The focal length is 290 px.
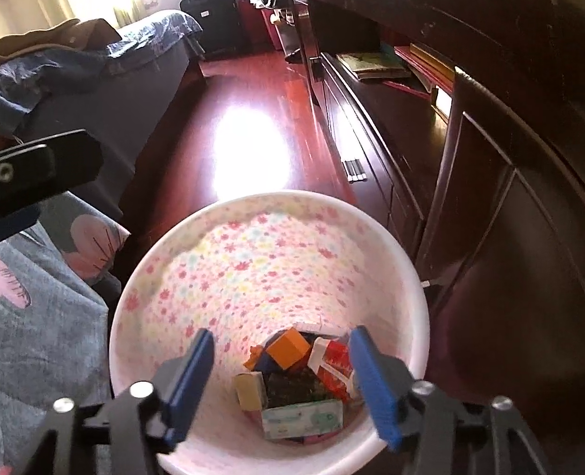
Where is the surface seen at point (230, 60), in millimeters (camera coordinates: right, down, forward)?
(-479, -1440, 1952)

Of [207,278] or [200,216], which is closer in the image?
[200,216]

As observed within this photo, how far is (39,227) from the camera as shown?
27.2cm

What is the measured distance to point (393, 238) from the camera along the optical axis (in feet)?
0.599

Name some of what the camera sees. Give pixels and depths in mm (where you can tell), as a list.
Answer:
- orange block [288,346]: 337 mm
- grey butterfly cloth [28,323]
- pale green tissue pack [302,418]: 284 mm
- dark wood cabinet [515,136]: 100 mm
- red-and-white carton [331,361]: 318 mm

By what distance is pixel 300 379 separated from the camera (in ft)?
1.064

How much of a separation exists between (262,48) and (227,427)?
8.291 ft

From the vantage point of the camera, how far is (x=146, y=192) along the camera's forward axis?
38.81 inches

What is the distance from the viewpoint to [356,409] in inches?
11.70

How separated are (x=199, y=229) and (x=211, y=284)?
69 millimetres

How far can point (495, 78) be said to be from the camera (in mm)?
98

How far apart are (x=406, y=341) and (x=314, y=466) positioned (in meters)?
0.098

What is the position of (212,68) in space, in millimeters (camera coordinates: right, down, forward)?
(-604, -1329, 1891)

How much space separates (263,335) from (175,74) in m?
1.465

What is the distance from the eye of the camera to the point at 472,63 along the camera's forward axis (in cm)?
11.2

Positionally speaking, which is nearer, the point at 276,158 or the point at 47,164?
the point at 47,164

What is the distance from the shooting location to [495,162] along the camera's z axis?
121 millimetres
